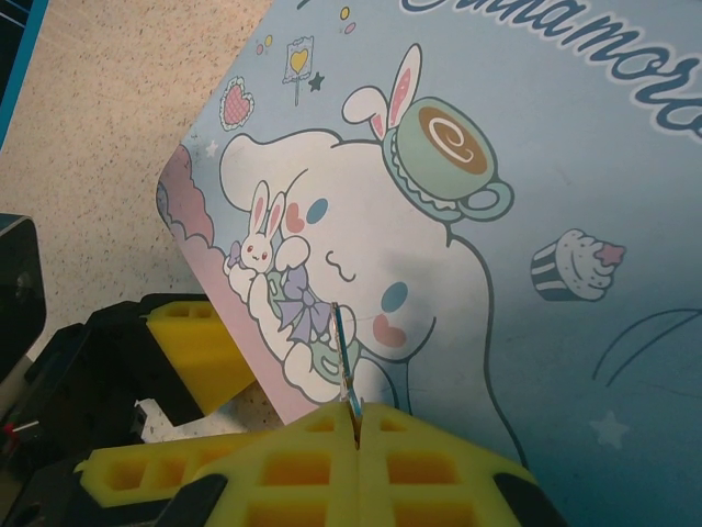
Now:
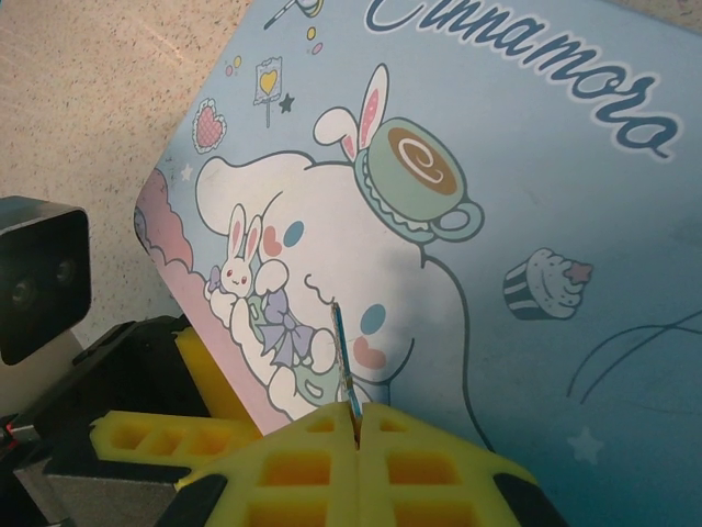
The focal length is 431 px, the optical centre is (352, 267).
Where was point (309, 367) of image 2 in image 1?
moved
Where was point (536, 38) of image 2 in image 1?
moved
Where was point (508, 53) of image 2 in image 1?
moved
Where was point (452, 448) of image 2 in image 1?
on the gripper
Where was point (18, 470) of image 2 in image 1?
[142, 399]
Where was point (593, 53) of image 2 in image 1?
moved
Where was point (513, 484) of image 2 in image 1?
on the gripper
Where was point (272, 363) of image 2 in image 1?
moved
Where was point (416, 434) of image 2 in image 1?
on the gripper
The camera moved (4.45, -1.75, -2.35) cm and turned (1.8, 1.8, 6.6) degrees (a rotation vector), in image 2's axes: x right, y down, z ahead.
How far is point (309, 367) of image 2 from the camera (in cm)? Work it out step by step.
Match in image 1: it moved, so can't triangulate
Depth by eye ≈ 11.3 cm
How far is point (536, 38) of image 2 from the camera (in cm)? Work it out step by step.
Match in image 1: it moved, so can't triangulate
Depth by eye ≈ 9.4 cm
